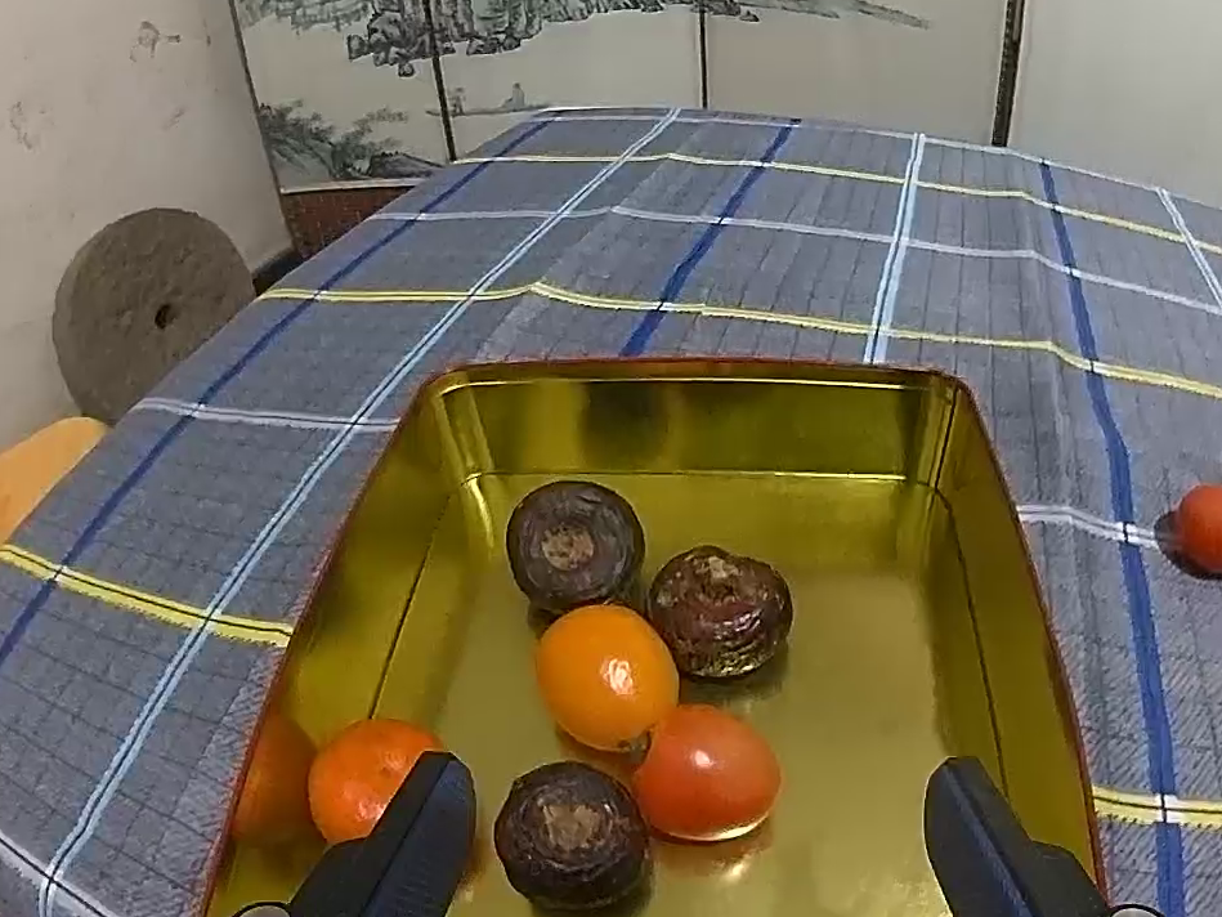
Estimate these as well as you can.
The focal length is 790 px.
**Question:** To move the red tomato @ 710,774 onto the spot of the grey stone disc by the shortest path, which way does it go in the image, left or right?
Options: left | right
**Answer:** left

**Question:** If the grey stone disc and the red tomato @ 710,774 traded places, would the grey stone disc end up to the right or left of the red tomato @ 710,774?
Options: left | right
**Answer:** right

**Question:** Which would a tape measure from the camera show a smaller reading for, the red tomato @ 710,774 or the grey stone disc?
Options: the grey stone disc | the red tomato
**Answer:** the red tomato

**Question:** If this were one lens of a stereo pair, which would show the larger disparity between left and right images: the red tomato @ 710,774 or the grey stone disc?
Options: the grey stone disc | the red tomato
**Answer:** the red tomato

